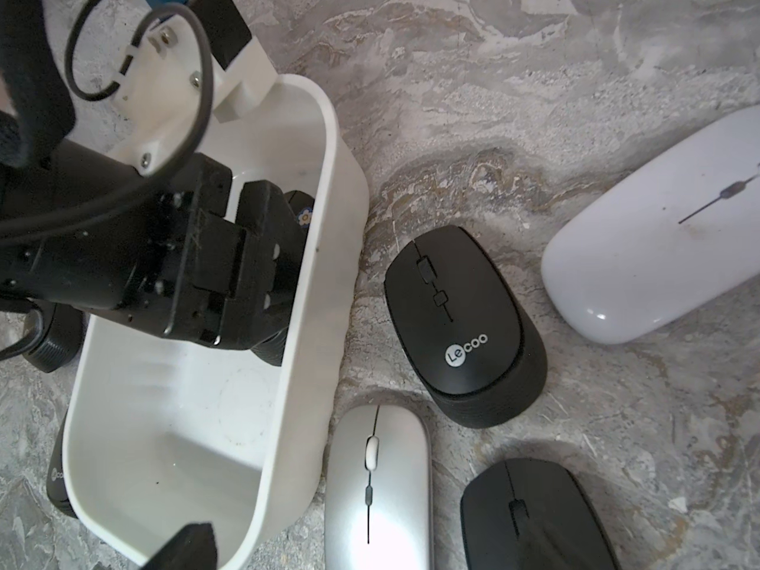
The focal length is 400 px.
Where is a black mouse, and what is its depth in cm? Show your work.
Location: (469, 335)
Opposite edges: (407, 244), (517, 414)
Apparent span = √((517 - 407)² + (414 - 244)²) = 202 px
Real span ≈ 9.8 cm
Distance = focal length × real span / apparent span = 400 × 9.8 / 202 = 19.4 cm
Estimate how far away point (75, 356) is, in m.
0.37
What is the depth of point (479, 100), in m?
0.23
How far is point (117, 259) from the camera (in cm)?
14.7
